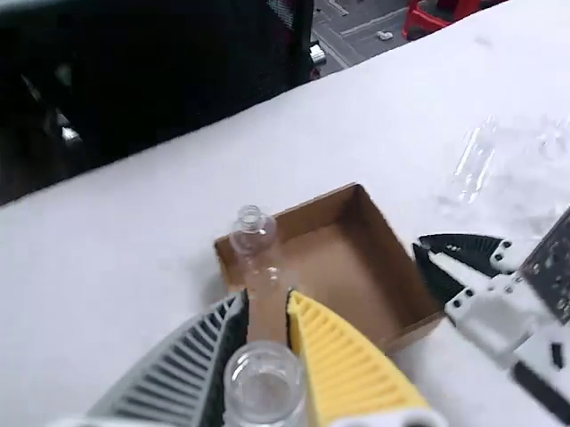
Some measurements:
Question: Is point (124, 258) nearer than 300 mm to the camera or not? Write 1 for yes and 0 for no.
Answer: 0

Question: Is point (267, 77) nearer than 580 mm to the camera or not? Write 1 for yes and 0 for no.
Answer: 0

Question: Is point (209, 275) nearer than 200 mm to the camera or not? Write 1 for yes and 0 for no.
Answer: 0

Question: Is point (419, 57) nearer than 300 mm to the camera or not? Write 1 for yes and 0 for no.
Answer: 0

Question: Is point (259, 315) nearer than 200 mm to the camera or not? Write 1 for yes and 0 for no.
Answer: 0

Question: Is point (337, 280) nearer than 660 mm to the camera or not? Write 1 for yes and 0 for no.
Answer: 1

